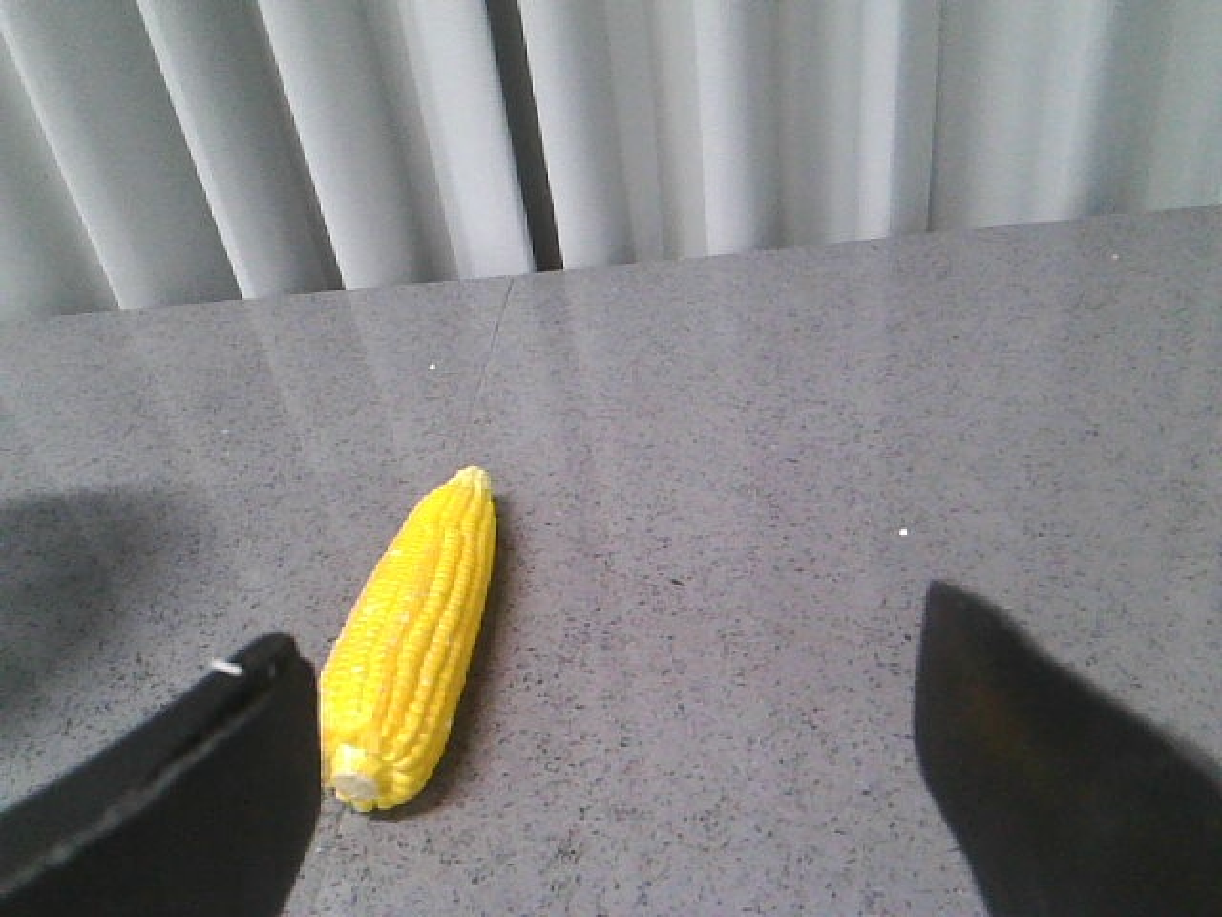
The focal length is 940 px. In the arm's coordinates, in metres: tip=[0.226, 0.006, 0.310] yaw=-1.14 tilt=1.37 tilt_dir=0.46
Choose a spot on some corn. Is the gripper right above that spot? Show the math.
Corn: pixel (411, 640)
Where the gripper would land: below the image
Gap right in the image ≈ -0.100 m
Gap up in the image ≈ 0.173 m
Image right, in the arm's axes = (cos(yaw), sin(yaw)) = (cos(-1.14), sin(-1.14)) = (0.418, -0.909)
Image up, in the arm's axes = (-sin(yaw), cos(yaw)) = (0.909, 0.418)
Move = gap right × image right + gap up × image up = -0.100 × (0.418, -0.909) + 0.173 × (0.909, 0.418) = (0.115, 0.163) m
Target = tip + move = (0.226, 0.006) + (0.115, 0.163) = (0.341, 0.169) m
Length of the move = √(0.115² + 0.163²) = 0.199 m
Lined up (within 0.02 m)? 0.199 ≥ 0.02, so no
